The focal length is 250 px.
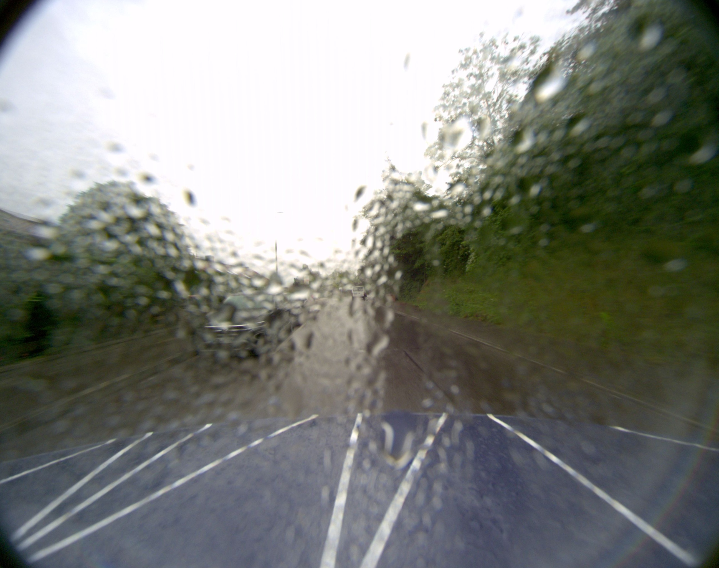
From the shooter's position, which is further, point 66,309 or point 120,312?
point 120,312

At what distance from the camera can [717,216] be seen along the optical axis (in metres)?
3.98

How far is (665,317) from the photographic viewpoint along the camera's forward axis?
419 cm

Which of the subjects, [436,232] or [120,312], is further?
[436,232]

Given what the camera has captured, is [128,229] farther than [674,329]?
Yes

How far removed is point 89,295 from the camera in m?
5.05

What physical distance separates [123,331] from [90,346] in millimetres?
1604

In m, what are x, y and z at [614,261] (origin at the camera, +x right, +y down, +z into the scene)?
(5.41, -0.53, 5.40)

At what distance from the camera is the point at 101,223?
6287mm

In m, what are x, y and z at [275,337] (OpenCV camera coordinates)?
(-2.24, 1.32, 6.62)

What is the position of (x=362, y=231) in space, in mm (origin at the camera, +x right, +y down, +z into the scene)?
(157, -5117, 23273)

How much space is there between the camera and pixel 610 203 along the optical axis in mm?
5175

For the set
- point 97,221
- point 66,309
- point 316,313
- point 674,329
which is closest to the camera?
point 674,329

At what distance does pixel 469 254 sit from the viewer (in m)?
11.5

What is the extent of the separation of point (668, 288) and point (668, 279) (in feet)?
0.53

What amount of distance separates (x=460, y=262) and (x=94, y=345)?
504 inches

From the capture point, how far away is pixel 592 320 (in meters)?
5.36

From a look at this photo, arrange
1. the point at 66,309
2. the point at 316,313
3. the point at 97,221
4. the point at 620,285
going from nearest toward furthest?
the point at 66,309, the point at 620,285, the point at 97,221, the point at 316,313

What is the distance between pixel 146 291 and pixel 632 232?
449 inches

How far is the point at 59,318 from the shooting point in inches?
183

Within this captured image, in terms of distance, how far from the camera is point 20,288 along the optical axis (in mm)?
4049

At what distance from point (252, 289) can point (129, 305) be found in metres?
8.13

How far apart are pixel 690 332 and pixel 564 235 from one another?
3.81 meters
